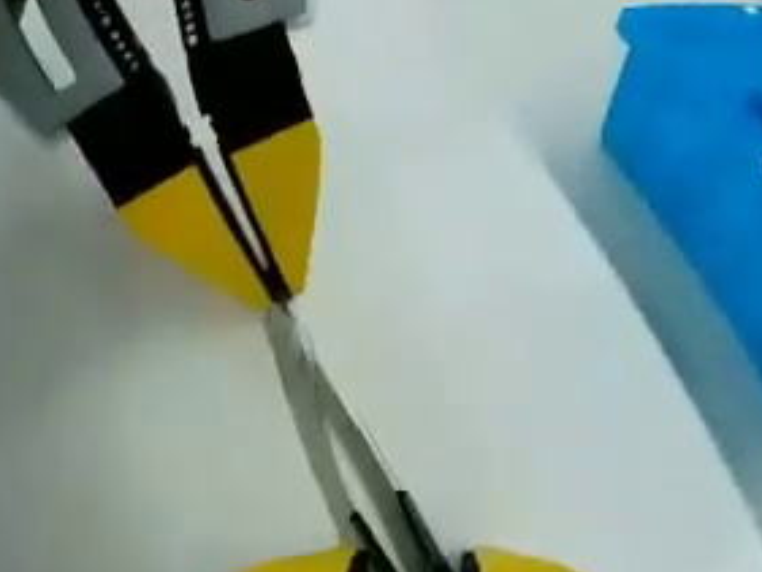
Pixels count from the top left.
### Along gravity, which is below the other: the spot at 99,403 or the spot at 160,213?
the spot at 99,403

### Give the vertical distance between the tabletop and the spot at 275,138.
5.4 cm

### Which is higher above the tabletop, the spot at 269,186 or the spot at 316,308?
the spot at 269,186

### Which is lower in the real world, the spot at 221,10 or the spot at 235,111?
the spot at 235,111

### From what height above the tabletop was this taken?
14.1 cm

